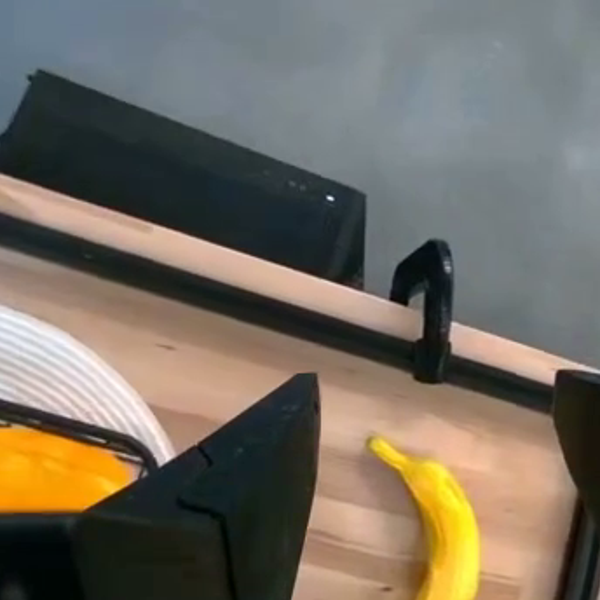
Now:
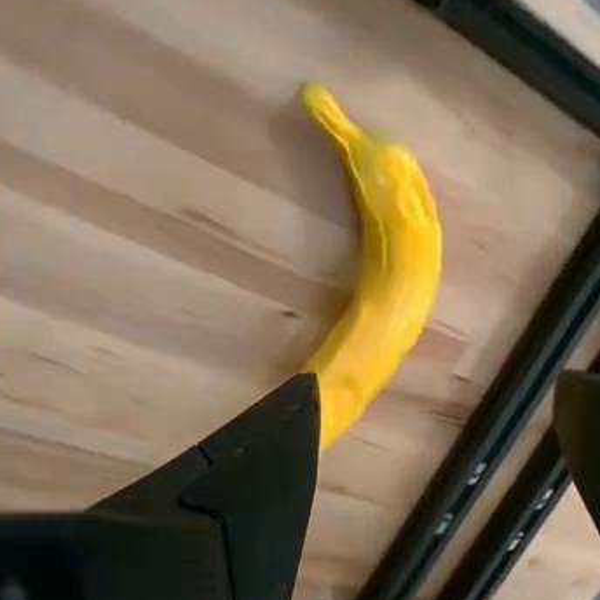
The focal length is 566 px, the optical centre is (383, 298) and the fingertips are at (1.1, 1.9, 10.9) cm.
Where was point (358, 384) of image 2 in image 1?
out of view
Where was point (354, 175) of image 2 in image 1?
[409, 485]
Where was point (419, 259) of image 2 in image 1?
[461, 530]
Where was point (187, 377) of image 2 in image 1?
out of view
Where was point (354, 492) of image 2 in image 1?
out of view
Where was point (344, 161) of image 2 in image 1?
[402, 478]
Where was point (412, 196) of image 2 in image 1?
[446, 490]
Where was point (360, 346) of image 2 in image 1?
out of view
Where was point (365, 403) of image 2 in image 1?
out of view
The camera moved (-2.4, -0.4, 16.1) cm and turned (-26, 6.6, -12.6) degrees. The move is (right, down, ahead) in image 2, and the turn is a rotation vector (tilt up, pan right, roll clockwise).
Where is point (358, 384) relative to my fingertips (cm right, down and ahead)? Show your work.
In image 1: out of view, so can't triangulate
Estimated depth ≈ 25.3 cm
Right of the camera = (x − centre x) × depth / focal length = (358 − 383) × 25.3 / 566 = -1.1 cm
Down from the camera = (y − centre y) × depth / focal length = (384 − 298) × 25.3 / 566 = 3.8 cm
Offset = (right, down, depth) − fingertips = (-1.1, 3.8, 25.3) − (1.1, 1.9, 10.9) = (-2.2, 1.9, 14.4) cm
Between the fingers? no
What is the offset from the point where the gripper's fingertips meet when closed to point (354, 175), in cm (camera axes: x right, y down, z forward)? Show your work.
In image 1: (409, 485)
Lens distortion: too large to triangulate
Estimated depth ≈ 23.6 cm
Right of the camera = (x − centre x) × depth / focal length = (354 − 383) × 23.6 / 566 = -1.2 cm
Down from the camera = (y − centre y) × depth / focal length = (175 − 298) × 23.6 / 566 = -5.1 cm
Offset = (right, down, depth) − fingertips = (-1.2, -5.1, 23.6) − (1.1, 1.9, 10.9) = (-2.3, -7.0, 12.7) cm
Between the fingers? no
